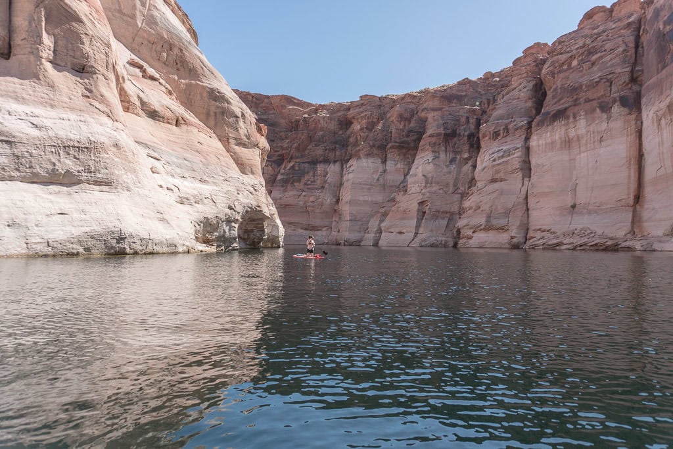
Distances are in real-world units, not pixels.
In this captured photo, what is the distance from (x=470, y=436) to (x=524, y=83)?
7312 cm

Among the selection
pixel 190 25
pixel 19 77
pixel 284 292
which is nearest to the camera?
pixel 284 292

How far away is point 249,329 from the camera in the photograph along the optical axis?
891 cm

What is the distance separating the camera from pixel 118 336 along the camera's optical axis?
8.03 m

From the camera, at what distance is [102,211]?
25484 mm

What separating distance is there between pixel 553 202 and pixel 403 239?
2558 centimetres

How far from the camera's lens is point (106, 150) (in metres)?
27.4

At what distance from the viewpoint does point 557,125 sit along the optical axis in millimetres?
55688

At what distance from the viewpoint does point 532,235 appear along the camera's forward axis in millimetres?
56031

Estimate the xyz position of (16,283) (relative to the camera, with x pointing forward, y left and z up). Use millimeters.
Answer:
(13516, 10124, -1869)

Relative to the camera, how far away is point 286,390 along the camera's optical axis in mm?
5742

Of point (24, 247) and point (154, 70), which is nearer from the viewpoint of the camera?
point (24, 247)

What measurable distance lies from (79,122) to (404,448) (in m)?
29.9

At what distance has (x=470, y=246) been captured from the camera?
2501 inches

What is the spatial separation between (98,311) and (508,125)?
215ft

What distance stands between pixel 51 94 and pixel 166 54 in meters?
19.4

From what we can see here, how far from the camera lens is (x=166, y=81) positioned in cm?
4416

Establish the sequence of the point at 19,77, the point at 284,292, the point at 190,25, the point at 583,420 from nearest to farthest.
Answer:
the point at 583,420
the point at 284,292
the point at 19,77
the point at 190,25

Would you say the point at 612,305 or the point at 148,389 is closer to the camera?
the point at 148,389

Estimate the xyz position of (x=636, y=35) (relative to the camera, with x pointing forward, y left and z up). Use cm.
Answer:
(5150, -3612, 2279)

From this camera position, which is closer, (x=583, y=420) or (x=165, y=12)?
(x=583, y=420)

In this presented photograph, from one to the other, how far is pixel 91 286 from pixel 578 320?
13897 millimetres

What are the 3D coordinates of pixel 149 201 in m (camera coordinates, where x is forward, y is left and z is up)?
(29.16, 12.75, 1.57)
